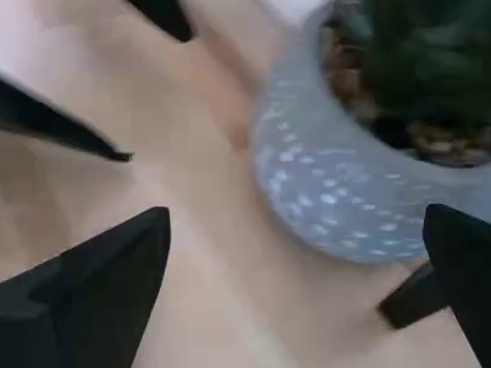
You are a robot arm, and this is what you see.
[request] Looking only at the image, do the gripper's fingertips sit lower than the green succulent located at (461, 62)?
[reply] Yes.
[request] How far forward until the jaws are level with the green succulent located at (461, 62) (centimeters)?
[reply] The green succulent located at (461, 62) is 1.7 cm ahead.
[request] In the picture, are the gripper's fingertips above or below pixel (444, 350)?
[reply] The gripper's fingertips appear above pixel (444, 350) in the picture.
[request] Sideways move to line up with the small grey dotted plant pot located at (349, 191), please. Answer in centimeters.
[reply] Should be 1.5 cm right.
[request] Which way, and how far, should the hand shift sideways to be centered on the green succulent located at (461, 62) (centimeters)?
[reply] About 4.4 cm right, I think.
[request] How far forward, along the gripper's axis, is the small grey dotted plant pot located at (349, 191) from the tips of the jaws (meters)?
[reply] 0.012 m from the fingertips.
